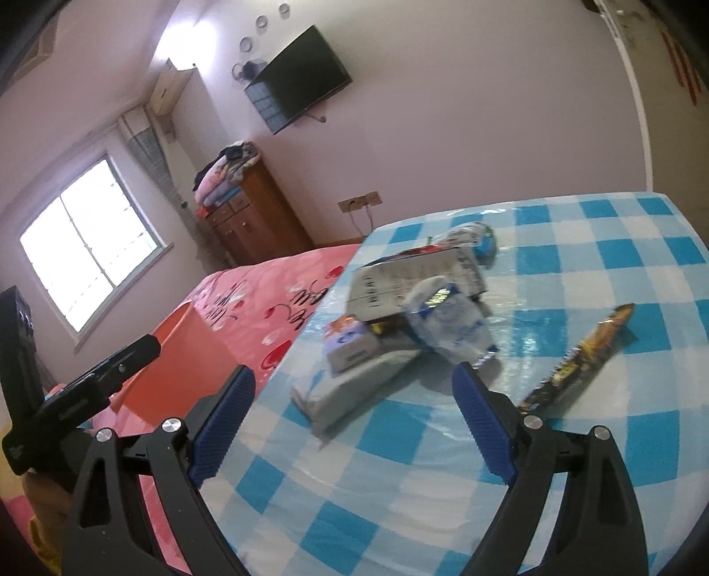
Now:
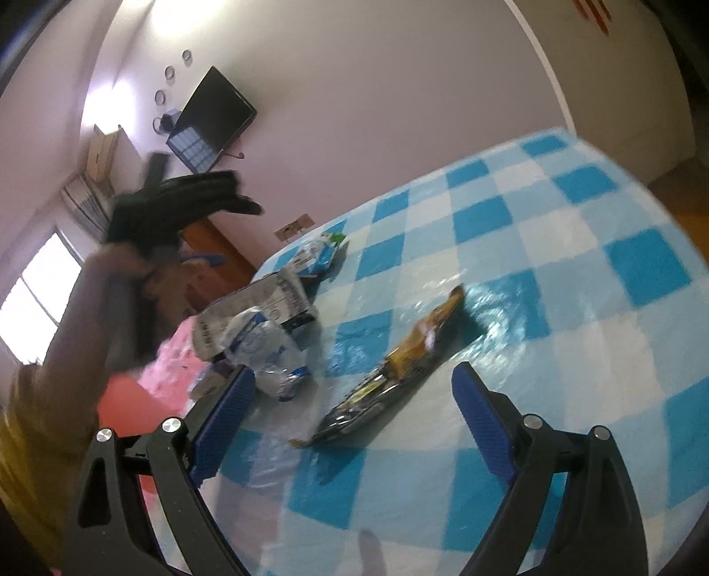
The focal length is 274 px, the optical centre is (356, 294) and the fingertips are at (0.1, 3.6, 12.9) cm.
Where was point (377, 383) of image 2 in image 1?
[575, 365]
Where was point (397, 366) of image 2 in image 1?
[588, 354]
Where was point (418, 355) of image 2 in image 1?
[600, 347]
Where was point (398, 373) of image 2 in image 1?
[589, 359]
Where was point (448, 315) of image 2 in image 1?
[621, 322]
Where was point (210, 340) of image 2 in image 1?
[376, 299]
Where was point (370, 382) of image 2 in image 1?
[569, 364]
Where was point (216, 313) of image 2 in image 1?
[386, 272]
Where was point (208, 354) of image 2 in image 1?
[370, 314]
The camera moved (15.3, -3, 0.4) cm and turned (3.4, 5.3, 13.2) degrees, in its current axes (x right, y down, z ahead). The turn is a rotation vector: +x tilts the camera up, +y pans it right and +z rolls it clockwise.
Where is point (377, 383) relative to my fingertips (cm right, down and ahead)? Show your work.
Match in image 1: (575, 365)
Lens distortion: too large to triangulate
Depth by eye ≈ 16.7 cm
Right of the camera ≈ 1.3 cm
Down from the camera ≈ 5.6 cm
Offset = (right, down, depth) − fingertips = (1.3, 5.6, 16.7) − (0.1, 3.6, 12.9) = (1.2, 2.0, 3.8) cm
Between the fingers? no
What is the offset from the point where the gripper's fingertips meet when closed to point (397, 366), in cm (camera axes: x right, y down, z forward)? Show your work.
Match in image 1: (588, 354)
Lens distortion: too large to triangulate
Depth by eye ≈ 16.7 cm
Right of the camera ≈ 2.5 cm
Down from the camera ≈ 4.6 cm
Offset = (right, down, depth) − fingertips = (2.5, 4.6, 16.7) − (0.1, 3.6, 12.9) = (2.4, 1.0, 3.8) cm
Between the fingers? no
